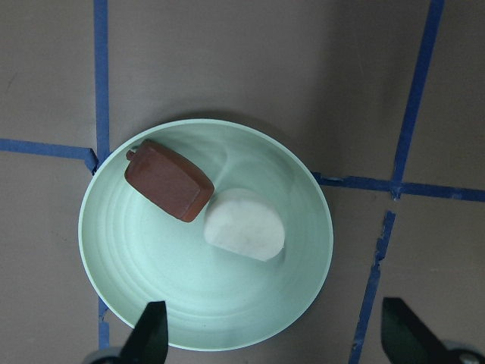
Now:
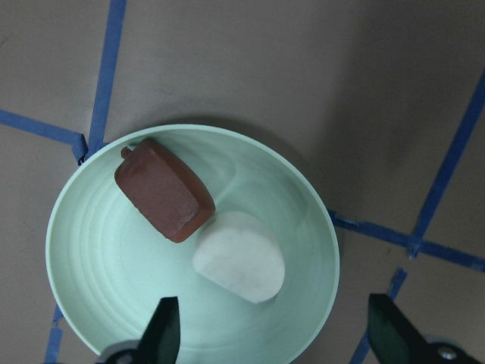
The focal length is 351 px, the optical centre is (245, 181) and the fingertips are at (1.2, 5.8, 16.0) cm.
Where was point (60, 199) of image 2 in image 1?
[83, 206]
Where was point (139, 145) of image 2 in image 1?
[140, 147]
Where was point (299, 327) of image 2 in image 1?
[308, 278]
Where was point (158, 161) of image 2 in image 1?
[158, 157]
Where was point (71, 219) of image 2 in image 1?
[98, 222]
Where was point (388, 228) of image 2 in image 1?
[369, 178]
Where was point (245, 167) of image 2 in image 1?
[235, 149]
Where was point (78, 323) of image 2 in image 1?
[121, 311]
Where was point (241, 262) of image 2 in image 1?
[244, 228]
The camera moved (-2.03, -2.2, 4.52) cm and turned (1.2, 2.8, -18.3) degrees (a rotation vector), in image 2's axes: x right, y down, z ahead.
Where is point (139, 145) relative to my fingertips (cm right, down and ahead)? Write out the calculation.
In image 1: (140, 147)
Lens distortion: small
Corrected for the turn = (140, 147) rotated by (-1.2, -2.8, 18.3) degrees = (137, 119)
Disparity in y = 119 − 145 = -26 px
Pixels from centre = 119 − 181 = -62 px
Depth = (focal length × move down − pixels from centre × move ahead) / disparity = (351 × (-2.2) − (-62) × 4.52) / (-26) = (-772.2 − (-280.24)) / (-26) = -491.96 / (-26) = 18.9 cm
Right of the camera = (x − centre x) × depth / focal length = (139 − 245) × 18.9 / 351 = -5.7 cm
Down from the camera = (y − centre y) × depth / focal length = (145 − 181) × 18.9 / 351 = -1.9 cm
From the fingertips = (right, down, depth) − fingertips = (-5.7, -1.9, 18.9) − (1.2, 5.8, 16.0) = (-6.9, -7.7, 2.9) cm
Between the fingers? no
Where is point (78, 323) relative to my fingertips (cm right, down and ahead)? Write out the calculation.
In image 1: (121, 311)
Lens distortion: small
Corrected for the turn = (121, 311) rotated by (-1.2, -2.8, 18.3) degrees = (64, 272)
Disparity in y = 272 − 323 = -51 px
Pixels from centre = 272 − 181 = 91 px
Depth = (focal length × move down − pixels from centre × move ahead) / disparity = (351 × (-2.2) − 91 × 4.52) / (-51) = (-772.2 − 411.32) / (-51) = -1183.52 / (-51) = 23.2 cm
Right of the camera = (x − centre x) × depth / focal length = (78 − 245) × 23.2 / 351 = -11.0 cm
Down from the camera = (y − centre y) × depth / focal length = (323 − 181) × 23.2 / 351 = 9.4 cm
From the fingertips = (right, down, depth) − fingertips = (-11.0, 9.4, 23.2) − (1.2, 5.8, 16.0) = (-12.2, 3.6, 7.2) cm
Between the fingers? no
